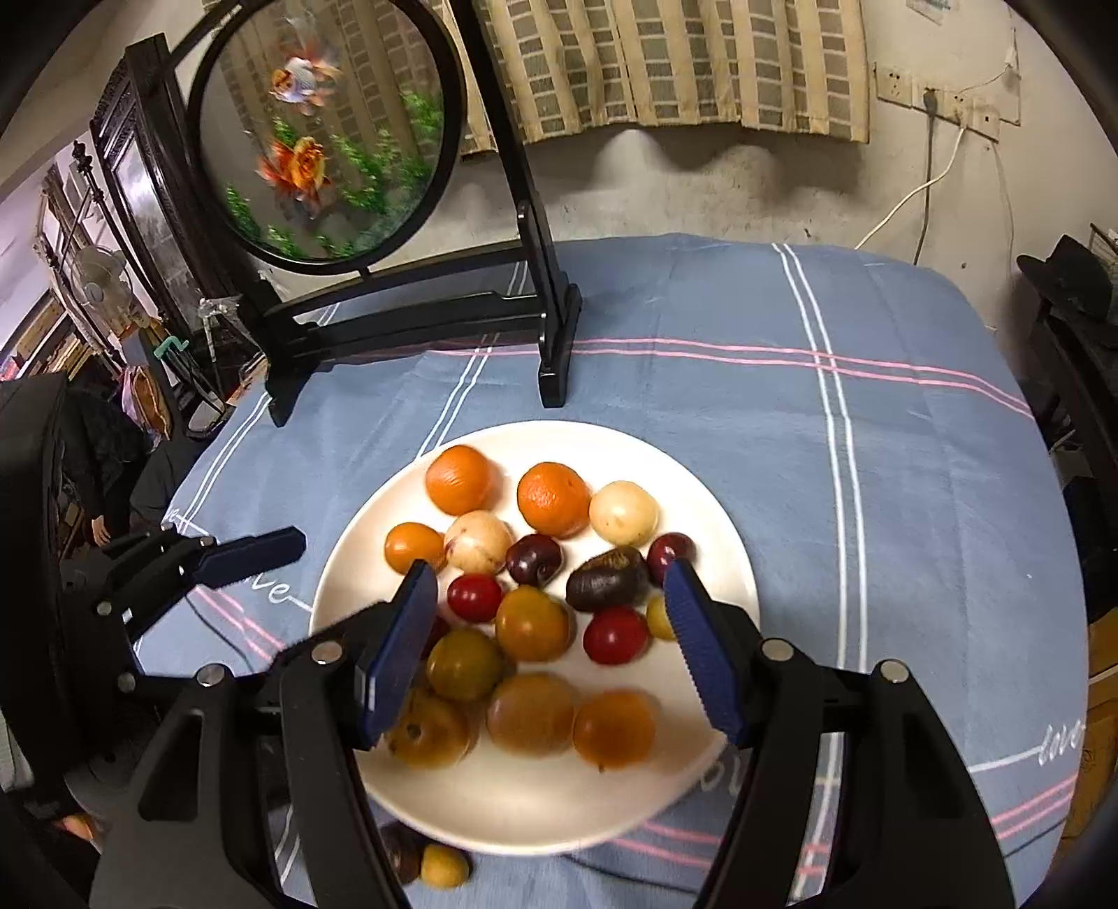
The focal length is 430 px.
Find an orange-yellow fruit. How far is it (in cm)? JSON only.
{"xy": [553, 496], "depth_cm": 23.6}
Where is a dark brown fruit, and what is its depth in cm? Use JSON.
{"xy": [611, 579], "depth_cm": 19.8}
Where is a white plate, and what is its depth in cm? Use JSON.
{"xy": [498, 803], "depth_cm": 16.4}
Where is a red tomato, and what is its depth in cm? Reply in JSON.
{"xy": [615, 635], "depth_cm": 19.2}
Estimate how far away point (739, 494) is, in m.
0.243
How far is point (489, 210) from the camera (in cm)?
91.5
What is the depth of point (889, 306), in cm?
29.3
